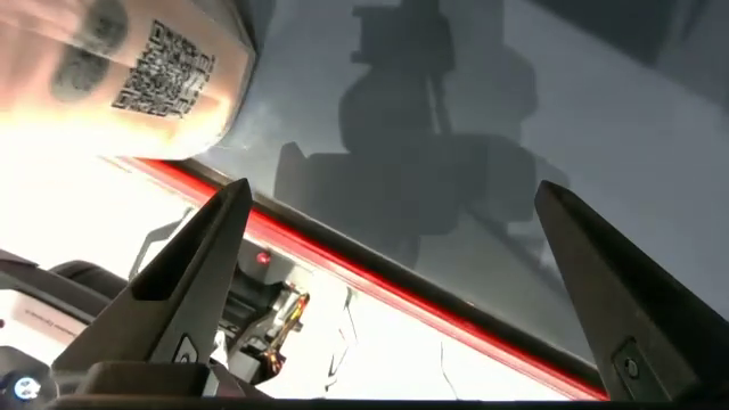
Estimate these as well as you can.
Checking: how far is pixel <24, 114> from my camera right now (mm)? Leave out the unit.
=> 76
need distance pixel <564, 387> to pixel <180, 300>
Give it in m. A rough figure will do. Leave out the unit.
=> 0.19
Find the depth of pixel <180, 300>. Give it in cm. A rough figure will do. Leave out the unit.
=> 8
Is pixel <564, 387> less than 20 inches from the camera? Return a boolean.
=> true
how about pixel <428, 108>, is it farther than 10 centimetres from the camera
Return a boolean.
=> true
